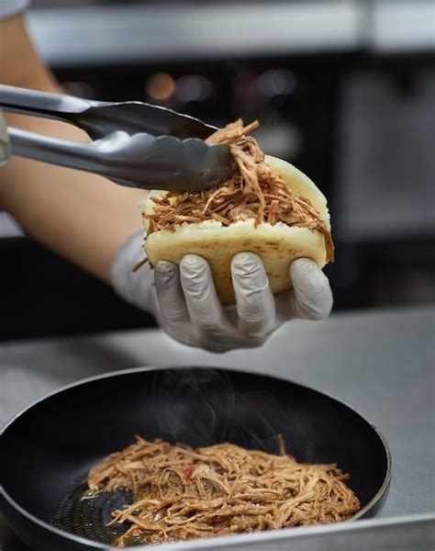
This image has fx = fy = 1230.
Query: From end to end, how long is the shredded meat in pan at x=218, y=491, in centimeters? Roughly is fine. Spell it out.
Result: Fifteen centimetres.
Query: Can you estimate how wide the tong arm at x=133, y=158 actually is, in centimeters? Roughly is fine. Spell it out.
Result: Three centimetres.
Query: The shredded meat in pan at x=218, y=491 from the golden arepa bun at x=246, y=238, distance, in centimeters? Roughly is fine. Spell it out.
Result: Fifteen centimetres.
